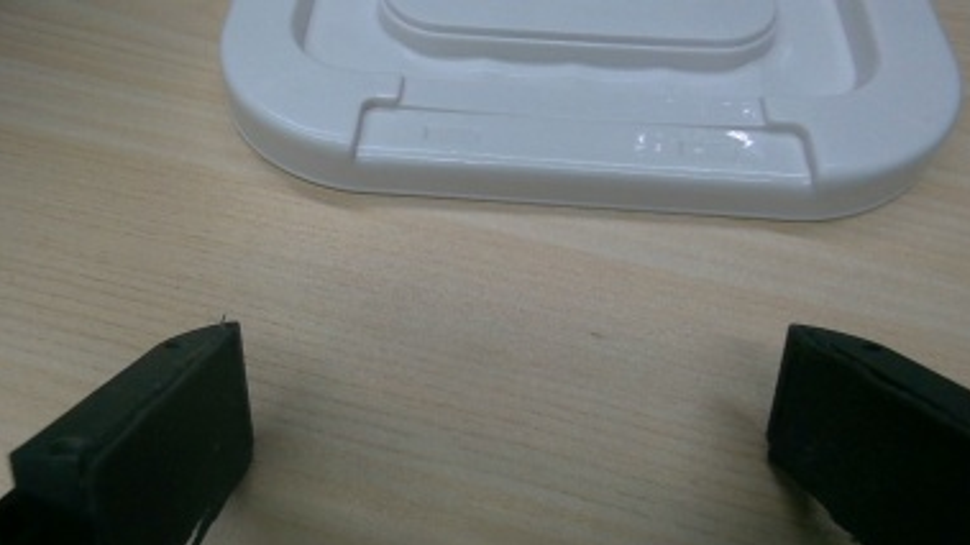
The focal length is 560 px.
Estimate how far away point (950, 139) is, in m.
0.131
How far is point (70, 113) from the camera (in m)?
0.135
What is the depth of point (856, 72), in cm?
13.1
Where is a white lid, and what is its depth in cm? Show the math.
Pixel: (723, 108)
Edges: (234, 110), (955, 110)
Apparent span = 955 − 234 = 721 px
Actual span ≈ 15.5 cm
Distance = focal length × actual span / apparent span = 560 × 15.5 / 721 = 12.0 cm
